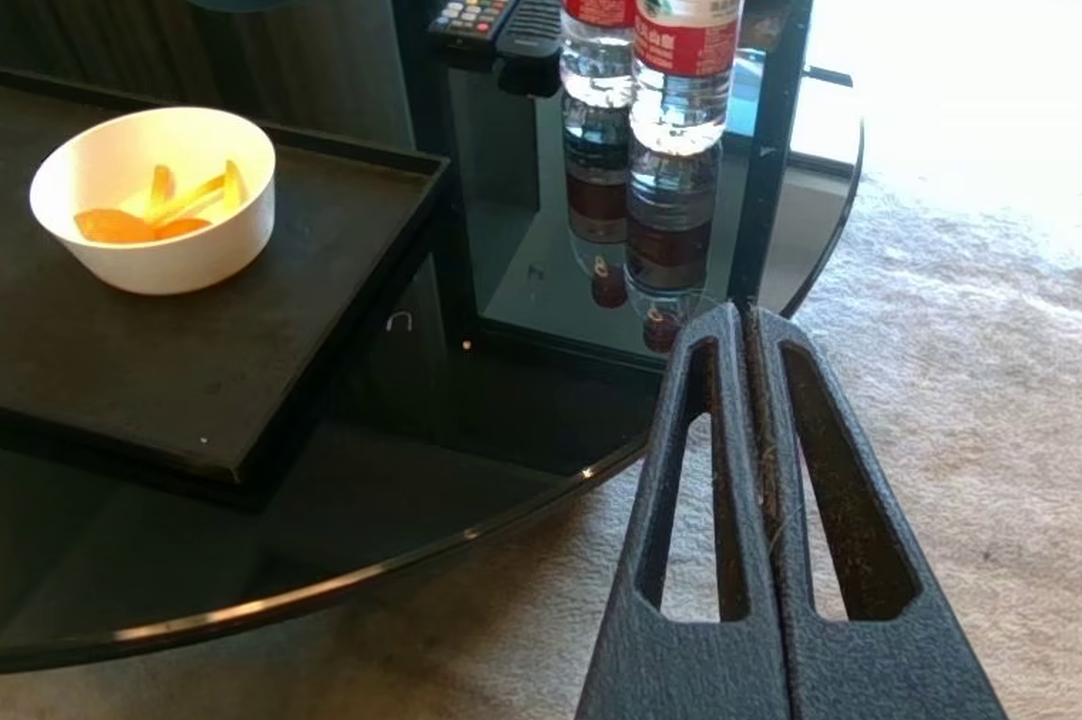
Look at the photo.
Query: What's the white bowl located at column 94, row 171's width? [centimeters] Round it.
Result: 12 centimeters
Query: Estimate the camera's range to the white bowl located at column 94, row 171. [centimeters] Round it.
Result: 51 centimeters
